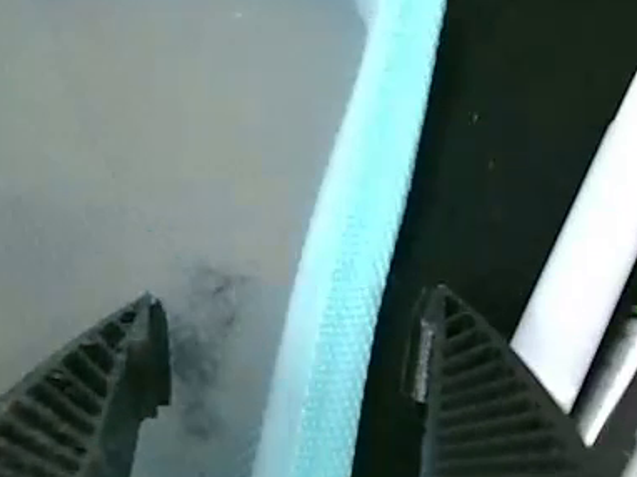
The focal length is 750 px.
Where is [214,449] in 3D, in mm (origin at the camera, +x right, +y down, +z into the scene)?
(-21, 42, 148)

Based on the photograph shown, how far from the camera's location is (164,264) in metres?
0.153

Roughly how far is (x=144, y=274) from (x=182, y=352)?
18mm

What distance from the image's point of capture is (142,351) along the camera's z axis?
0.122 metres

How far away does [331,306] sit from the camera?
13.2 centimetres

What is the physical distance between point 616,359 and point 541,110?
0.050 m

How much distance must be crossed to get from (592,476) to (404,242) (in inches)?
2.61

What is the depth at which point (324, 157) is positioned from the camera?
0.512ft

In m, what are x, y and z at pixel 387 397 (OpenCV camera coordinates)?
(0.013, 0.031, 0.146)

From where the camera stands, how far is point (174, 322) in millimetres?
151

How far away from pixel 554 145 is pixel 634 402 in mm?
51

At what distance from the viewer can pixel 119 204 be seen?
15.5 cm

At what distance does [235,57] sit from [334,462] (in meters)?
0.085

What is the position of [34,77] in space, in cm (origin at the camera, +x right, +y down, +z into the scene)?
(-6.1, -3.5, 15.8)

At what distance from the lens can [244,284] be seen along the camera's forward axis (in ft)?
0.500

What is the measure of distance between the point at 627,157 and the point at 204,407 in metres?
0.092

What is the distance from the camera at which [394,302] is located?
14.9 cm

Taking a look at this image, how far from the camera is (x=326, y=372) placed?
0.131 meters
